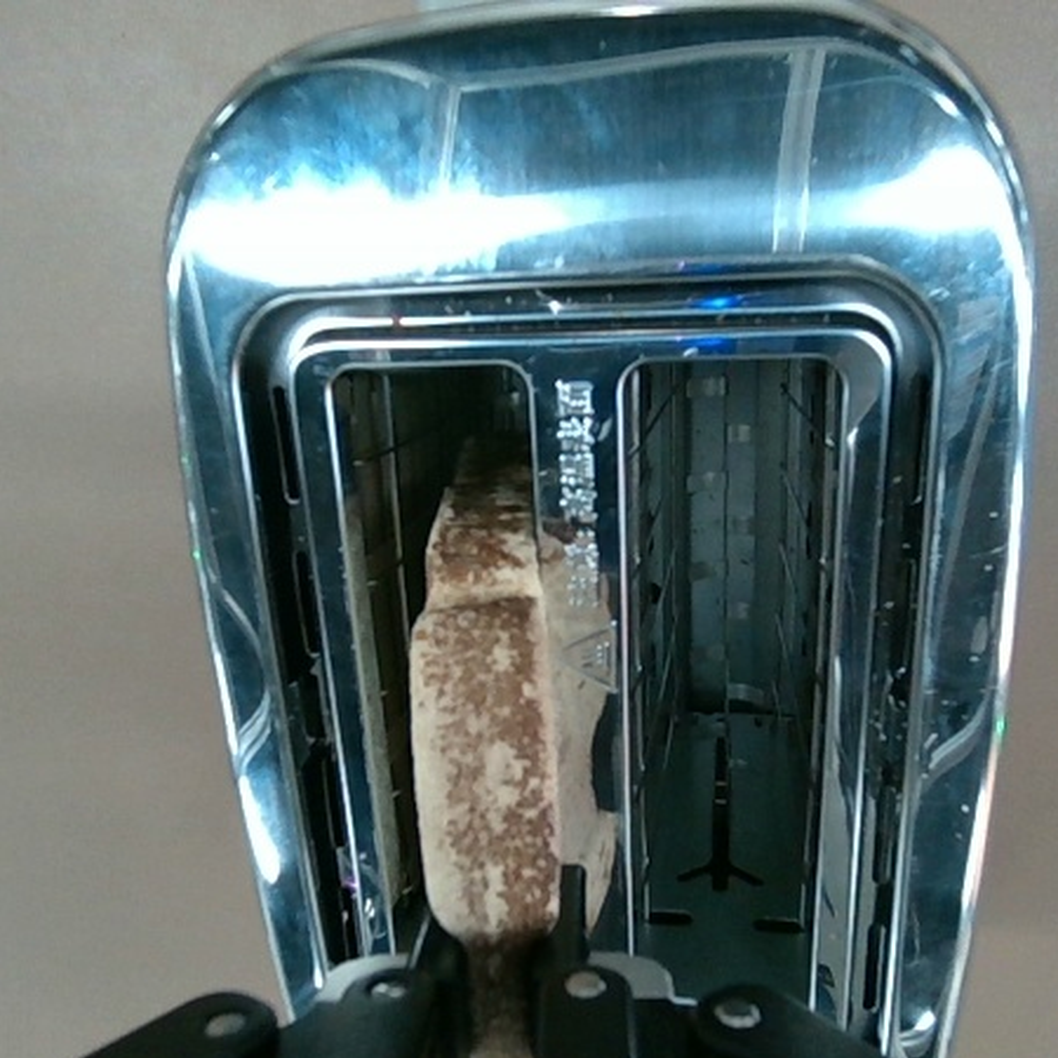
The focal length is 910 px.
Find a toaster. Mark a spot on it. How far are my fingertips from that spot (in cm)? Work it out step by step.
Where the fingertips would meet: at (512, 918), depth ≈ 16.4 cm
Toaster: at (694, 252), depth ≈ 14.1 cm
Ahead = object depth - fingertip depth = 14.1 - 16.4 = -2.3 cm
Right of the fingertips ≈ 3.0 cm
Down from the fingertips ≈ -11.2 cm
Total distance = sqrt(ahead^2 + right^2 + down^2) = sqrt((-2.3)^2 + 3.0^2 + (-11.2)^2) = 11.8 cm
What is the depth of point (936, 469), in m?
0.147
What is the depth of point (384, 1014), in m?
0.112
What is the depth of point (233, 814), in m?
0.417
